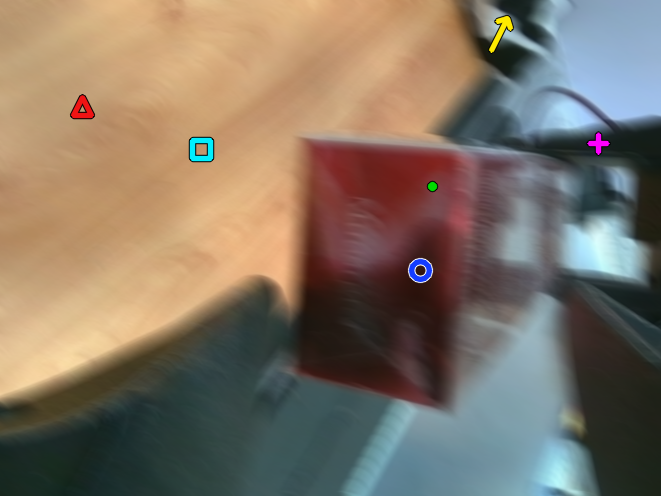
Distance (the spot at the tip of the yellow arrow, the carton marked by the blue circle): 56.5 cm
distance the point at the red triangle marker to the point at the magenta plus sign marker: 25.5 cm
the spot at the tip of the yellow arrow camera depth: 60.5 cm
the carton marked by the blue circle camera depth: 12.2 cm
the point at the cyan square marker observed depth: 38.5 cm
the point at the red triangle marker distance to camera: 33.0 cm
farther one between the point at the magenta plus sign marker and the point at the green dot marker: the point at the magenta plus sign marker
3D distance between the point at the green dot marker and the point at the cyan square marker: 28.6 cm
